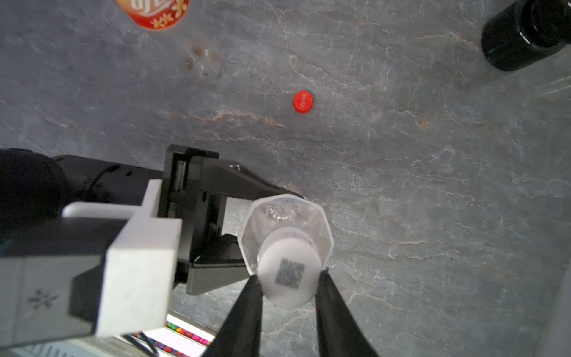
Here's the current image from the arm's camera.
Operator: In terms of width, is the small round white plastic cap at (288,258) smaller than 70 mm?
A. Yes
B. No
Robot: A. Yes
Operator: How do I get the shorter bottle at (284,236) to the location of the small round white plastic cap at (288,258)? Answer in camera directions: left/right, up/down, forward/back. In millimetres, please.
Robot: right: 2 mm, then down: 8 mm, then back: 4 mm
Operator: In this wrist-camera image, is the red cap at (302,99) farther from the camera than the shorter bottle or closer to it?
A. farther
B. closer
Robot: A. farther
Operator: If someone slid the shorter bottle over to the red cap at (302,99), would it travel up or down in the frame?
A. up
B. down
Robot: A. up
